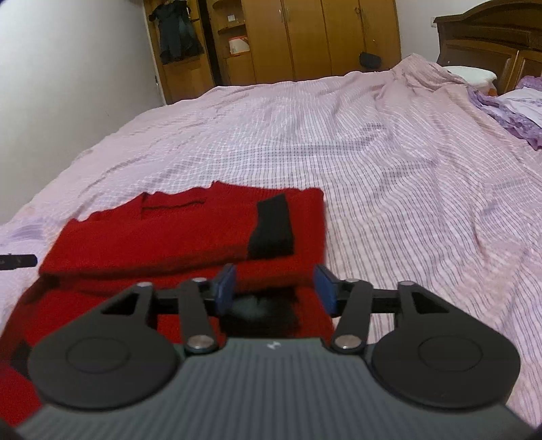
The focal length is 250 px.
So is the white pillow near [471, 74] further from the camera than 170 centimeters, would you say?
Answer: No
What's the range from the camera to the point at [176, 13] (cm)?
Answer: Roughly 217.9 centimeters.
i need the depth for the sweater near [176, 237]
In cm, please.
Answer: Its depth is about 27.1 centimeters.
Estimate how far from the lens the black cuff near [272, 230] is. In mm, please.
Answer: Looks like 247 millimeters.
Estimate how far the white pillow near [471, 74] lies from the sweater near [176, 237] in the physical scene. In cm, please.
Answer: About 125.9 centimeters.
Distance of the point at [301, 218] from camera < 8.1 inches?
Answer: No
